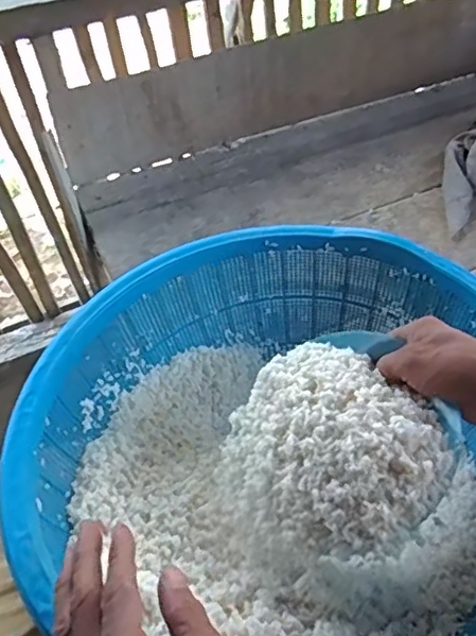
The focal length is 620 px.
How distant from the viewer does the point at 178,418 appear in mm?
623

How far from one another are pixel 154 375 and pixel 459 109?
0.771m

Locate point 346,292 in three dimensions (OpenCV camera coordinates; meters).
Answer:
(0.117, -0.028, 0.657)

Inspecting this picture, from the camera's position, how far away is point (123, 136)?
0.975 meters

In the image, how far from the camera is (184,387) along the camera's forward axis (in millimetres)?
648

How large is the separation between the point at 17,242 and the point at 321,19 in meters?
0.683

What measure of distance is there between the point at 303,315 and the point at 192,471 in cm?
21.0

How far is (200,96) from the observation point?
955 mm

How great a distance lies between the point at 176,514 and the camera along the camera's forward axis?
52.2cm

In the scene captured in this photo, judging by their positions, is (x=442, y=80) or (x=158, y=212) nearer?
(x=158, y=212)

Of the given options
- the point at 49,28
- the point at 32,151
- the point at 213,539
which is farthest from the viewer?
the point at 32,151

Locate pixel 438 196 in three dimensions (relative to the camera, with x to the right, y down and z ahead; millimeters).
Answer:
(301, -182, 887)

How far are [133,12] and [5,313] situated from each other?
4.245 ft

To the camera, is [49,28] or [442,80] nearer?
[49,28]

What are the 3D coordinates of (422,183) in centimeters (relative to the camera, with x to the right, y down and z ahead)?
(29.1, -21.3, 93.3)

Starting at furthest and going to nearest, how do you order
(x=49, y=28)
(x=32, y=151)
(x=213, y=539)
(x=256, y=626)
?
(x=32, y=151), (x=49, y=28), (x=213, y=539), (x=256, y=626)

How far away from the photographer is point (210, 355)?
0.665 m

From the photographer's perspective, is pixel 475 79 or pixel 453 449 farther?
pixel 475 79

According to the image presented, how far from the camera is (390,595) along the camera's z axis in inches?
18.42

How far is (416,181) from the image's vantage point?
94.1cm

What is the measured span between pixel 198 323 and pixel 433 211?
1.371ft

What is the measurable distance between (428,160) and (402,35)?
243 mm

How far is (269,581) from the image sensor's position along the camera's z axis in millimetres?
469
